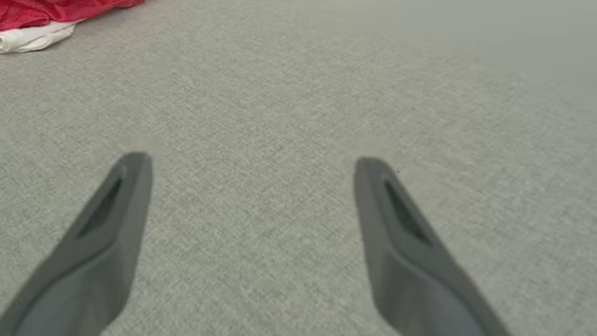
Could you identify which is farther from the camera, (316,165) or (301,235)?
(316,165)

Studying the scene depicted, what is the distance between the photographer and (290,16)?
0.420 metres

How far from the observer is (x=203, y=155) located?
260mm

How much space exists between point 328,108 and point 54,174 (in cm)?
15.1

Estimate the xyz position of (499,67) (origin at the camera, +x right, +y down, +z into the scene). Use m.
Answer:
(0.139, -0.071, 0.366)

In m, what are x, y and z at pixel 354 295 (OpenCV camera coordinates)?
(0.020, 0.047, 0.197)

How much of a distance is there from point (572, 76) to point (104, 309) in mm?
648

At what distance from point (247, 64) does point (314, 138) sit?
0.310ft

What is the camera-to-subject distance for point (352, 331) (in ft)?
0.608

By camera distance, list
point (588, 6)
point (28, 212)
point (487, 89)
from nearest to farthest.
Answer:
point (28, 212) < point (487, 89) < point (588, 6)

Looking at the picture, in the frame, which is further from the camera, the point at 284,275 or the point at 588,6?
the point at 588,6

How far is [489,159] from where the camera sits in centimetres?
26.4

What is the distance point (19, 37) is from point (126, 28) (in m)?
0.077

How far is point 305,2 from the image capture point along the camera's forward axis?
45.4 centimetres

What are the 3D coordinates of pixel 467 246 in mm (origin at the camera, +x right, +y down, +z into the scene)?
(68, 32, 217)

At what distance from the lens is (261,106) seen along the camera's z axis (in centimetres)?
29.6

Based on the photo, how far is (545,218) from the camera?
23.2cm

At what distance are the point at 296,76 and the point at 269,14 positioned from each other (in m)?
0.118

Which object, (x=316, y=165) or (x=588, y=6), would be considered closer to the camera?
(x=316, y=165)

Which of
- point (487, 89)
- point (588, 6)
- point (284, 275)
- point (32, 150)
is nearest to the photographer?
point (284, 275)

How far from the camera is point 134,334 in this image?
0.184m

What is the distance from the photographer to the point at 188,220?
0.224 metres
